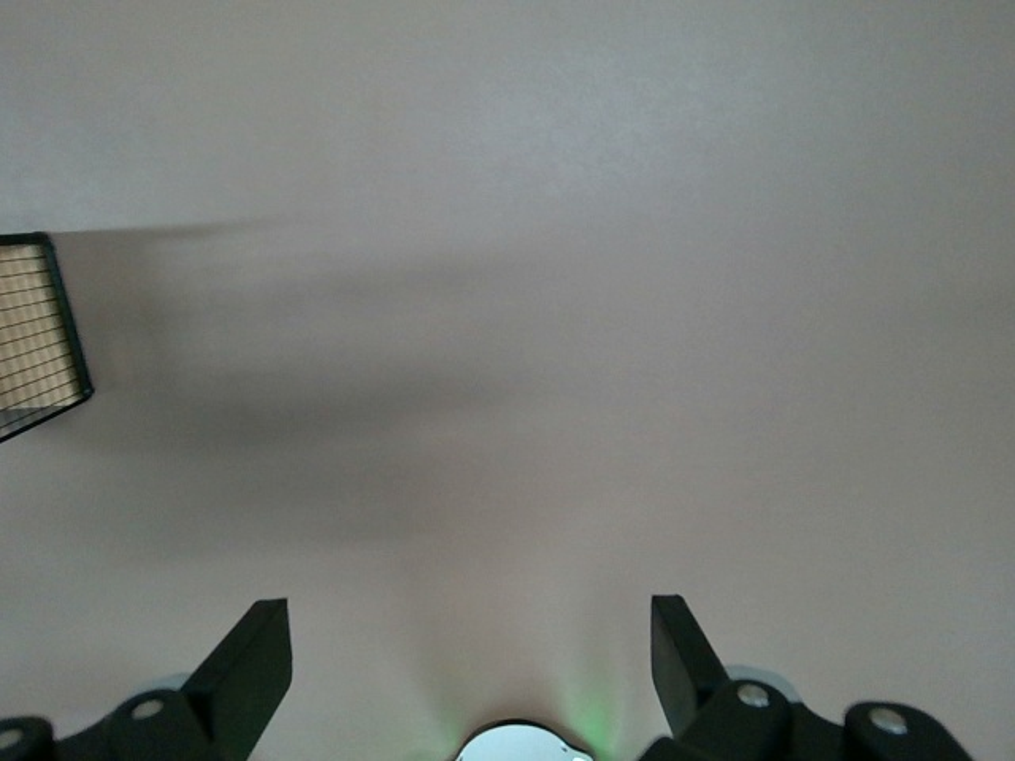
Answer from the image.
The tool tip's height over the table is 438 mm.
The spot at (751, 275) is 0 mm above the table.
